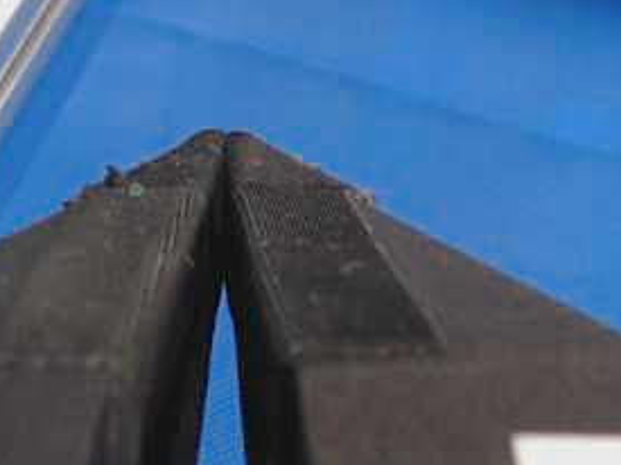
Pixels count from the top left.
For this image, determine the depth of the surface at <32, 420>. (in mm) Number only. 71
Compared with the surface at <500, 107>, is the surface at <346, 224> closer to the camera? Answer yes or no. yes
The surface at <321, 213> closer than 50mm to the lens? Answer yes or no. no
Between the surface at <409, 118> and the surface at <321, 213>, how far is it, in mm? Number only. 194
